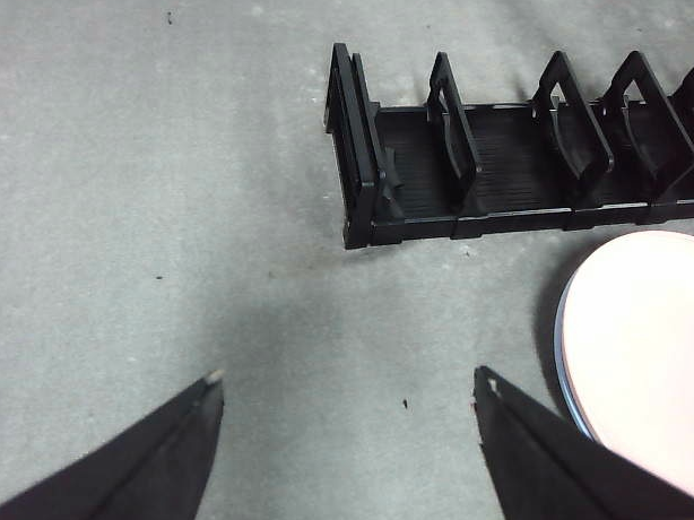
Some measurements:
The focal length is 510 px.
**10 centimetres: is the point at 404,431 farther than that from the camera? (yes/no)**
Yes

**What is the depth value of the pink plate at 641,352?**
About 35.4 centimetres

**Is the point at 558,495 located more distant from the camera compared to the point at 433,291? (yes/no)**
No

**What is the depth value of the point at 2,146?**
About 37.6 centimetres

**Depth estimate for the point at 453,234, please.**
About 37.8 centimetres

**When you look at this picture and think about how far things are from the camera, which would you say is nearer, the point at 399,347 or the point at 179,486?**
The point at 179,486

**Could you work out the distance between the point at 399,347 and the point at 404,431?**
About 5.3 centimetres

